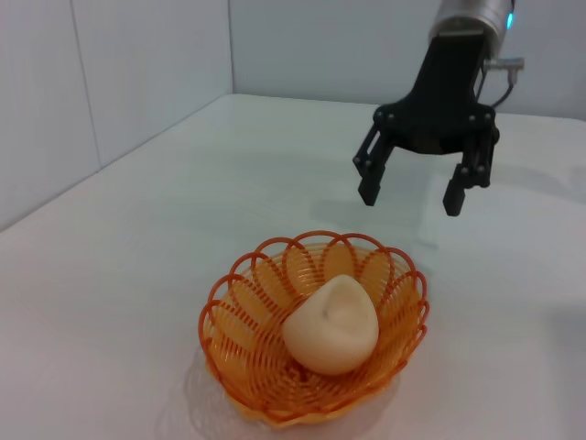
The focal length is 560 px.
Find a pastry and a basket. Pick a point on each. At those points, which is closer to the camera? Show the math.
Pastry: at (332, 324), depth ≈ 34.4 cm
Basket: at (266, 285), depth ≈ 40.3 cm
Compare the depths: 34.4 < 40.3
Closer: pastry
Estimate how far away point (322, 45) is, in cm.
93.9
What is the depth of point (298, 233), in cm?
53.8
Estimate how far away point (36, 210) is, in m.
0.58
